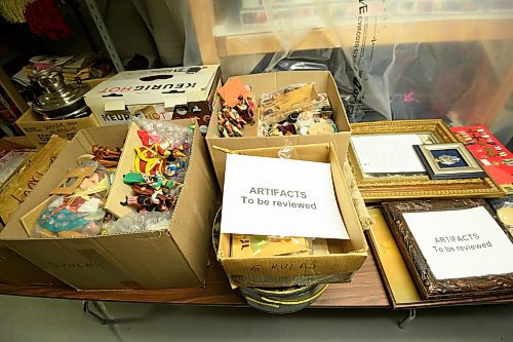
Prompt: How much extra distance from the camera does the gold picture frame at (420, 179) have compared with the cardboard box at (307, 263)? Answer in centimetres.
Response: Approx. 34.6cm.

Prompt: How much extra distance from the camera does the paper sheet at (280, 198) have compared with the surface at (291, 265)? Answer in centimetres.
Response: Approx. 11.0cm.

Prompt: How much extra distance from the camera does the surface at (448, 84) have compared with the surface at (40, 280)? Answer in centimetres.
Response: Approx. 14.6cm.

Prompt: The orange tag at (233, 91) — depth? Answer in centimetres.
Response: Approx. 104.1cm.

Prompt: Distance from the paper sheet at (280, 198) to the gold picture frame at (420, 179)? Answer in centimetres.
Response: Approx. 50.1cm.

